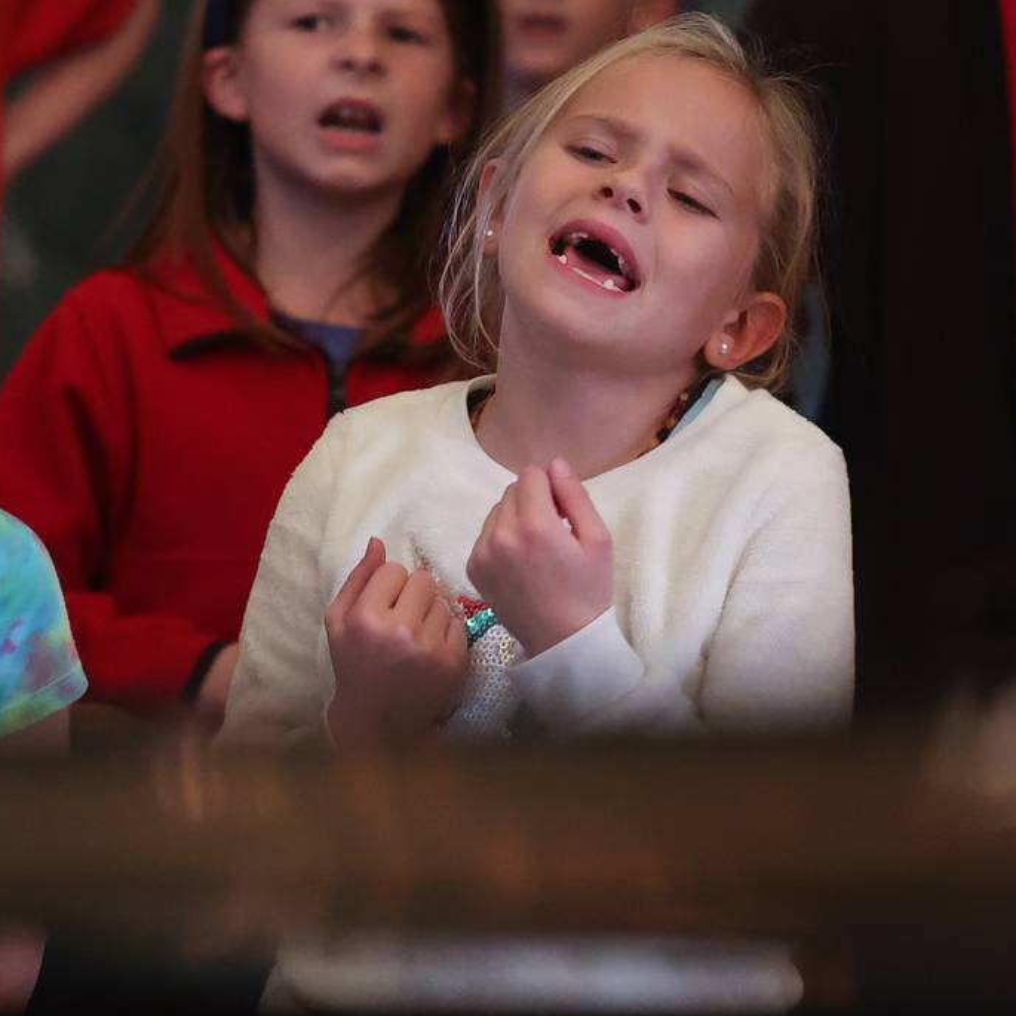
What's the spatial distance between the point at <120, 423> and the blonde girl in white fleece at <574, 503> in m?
0.64
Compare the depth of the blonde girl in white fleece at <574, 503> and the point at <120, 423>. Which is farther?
point at <120, 423>
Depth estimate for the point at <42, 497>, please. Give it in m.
2.38
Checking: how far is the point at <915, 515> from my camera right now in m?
2.60
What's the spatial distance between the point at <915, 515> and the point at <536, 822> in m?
1.38
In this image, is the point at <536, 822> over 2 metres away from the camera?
No
